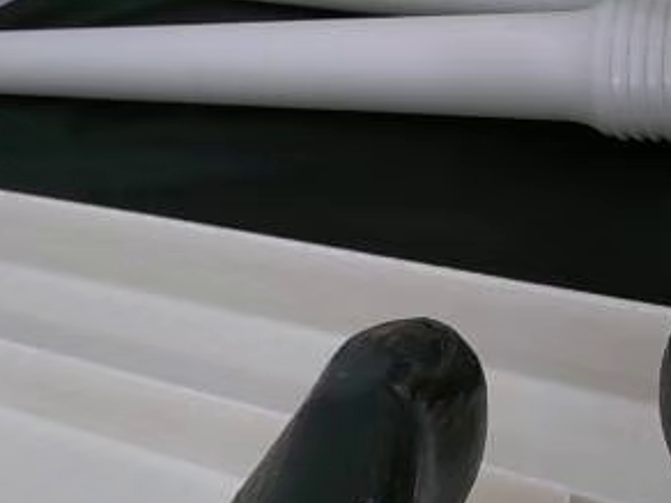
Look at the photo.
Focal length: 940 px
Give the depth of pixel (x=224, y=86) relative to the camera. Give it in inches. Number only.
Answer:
14.8
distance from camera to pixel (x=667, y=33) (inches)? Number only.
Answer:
10.9
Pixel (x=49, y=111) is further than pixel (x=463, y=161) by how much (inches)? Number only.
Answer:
4.4
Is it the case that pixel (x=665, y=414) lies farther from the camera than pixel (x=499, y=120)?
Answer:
No.
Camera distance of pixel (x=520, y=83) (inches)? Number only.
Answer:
12.0
